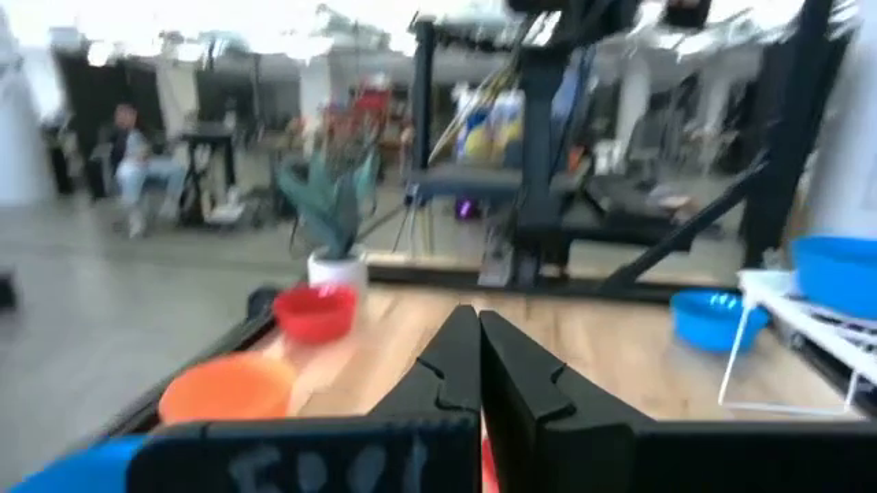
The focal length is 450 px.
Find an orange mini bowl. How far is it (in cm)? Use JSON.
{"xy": [236, 388], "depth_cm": 41.4}
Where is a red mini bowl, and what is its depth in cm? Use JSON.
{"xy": [309, 326], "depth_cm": 50.4}
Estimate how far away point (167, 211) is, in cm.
371.9
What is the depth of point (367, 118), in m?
3.761
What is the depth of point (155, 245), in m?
3.395
